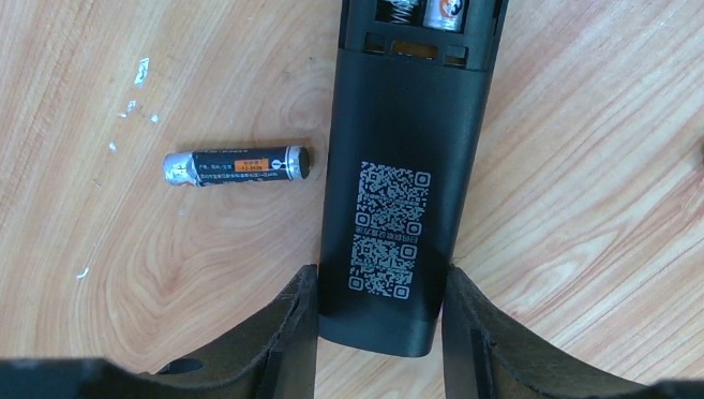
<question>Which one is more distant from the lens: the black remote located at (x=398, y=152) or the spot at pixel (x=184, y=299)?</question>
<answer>The spot at pixel (x=184, y=299).</answer>
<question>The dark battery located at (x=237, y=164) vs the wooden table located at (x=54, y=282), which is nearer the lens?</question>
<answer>The dark battery.</answer>
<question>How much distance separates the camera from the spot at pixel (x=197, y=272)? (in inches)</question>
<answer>6.4 in.</answer>
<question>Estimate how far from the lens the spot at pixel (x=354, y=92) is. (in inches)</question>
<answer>4.6 in.</answer>
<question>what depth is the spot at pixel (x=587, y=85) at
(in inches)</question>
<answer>4.8 in.</answer>
